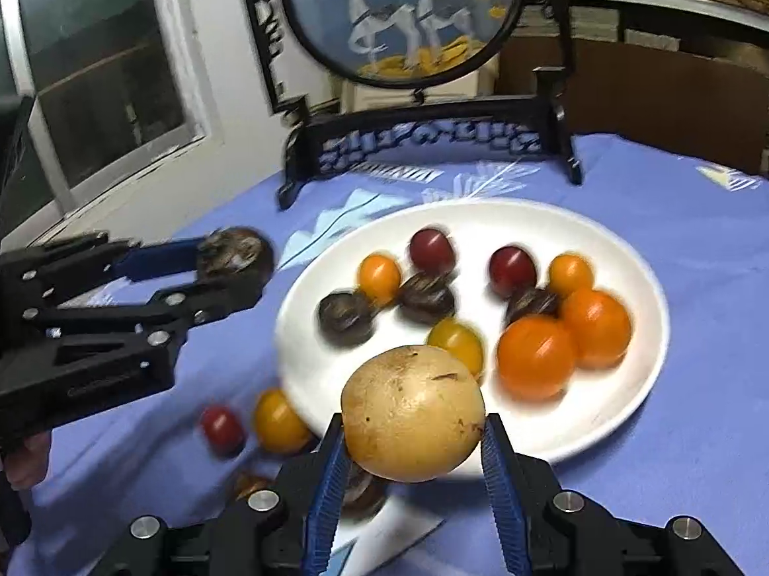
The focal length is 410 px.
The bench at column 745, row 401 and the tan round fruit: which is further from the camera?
bench
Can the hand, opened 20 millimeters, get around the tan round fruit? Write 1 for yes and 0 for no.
0
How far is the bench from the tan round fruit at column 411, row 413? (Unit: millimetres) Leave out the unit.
227
